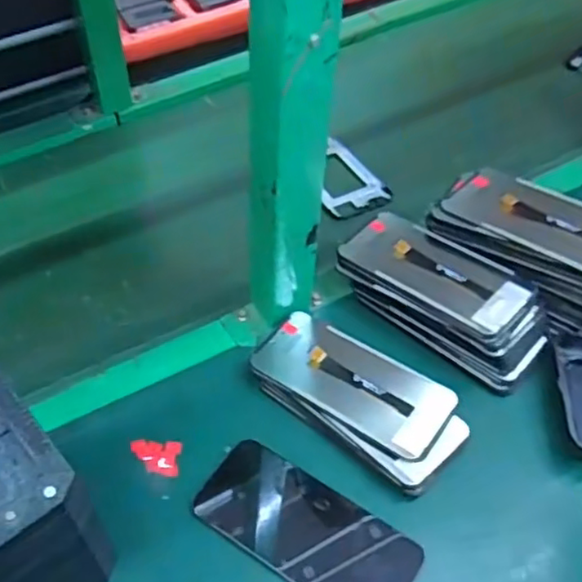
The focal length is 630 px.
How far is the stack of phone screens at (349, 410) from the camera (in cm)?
51.5
